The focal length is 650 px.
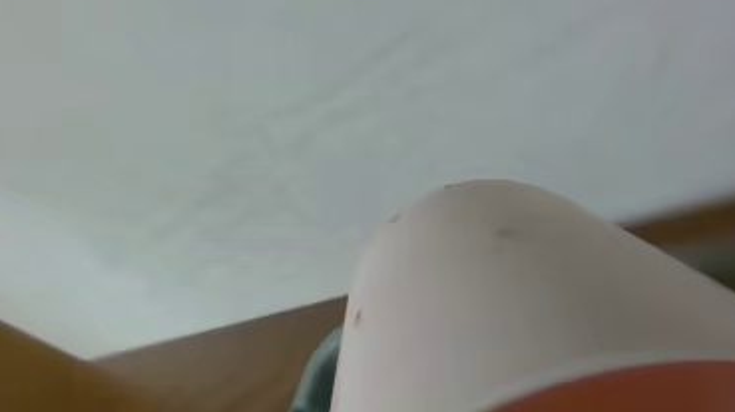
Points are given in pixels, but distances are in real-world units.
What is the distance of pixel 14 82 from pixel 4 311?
2.492 ft

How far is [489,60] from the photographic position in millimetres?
285

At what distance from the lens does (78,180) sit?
501 mm

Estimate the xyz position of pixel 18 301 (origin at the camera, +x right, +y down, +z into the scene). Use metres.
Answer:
(-0.531, 0.145, 0.931)

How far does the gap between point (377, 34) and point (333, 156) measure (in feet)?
0.315

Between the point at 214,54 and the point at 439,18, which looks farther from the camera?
the point at 214,54

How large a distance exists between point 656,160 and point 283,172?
0.205 m

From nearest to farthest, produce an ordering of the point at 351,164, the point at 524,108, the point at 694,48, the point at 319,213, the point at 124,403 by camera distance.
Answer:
the point at 694,48 → the point at 524,108 → the point at 351,164 → the point at 319,213 → the point at 124,403

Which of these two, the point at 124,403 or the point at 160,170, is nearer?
the point at 160,170

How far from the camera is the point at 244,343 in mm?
631

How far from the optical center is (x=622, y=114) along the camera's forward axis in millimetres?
288

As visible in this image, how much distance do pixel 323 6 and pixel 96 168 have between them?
0.268 metres

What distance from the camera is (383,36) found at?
29.2 cm

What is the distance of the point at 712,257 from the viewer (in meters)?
0.291

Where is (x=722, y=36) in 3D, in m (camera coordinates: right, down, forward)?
(0.125, -0.059, 0.245)

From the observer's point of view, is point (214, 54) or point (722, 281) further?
point (214, 54)

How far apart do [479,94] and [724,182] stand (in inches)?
4.54

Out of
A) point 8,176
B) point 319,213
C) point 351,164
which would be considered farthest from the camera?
point 8,176

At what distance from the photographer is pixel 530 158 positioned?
328mm

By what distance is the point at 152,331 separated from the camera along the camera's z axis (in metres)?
0.823

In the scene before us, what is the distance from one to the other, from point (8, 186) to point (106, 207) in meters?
0.115

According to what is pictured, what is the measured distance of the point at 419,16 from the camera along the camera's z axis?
277 mm

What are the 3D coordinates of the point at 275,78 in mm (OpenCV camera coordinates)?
(-47, -65, 334)
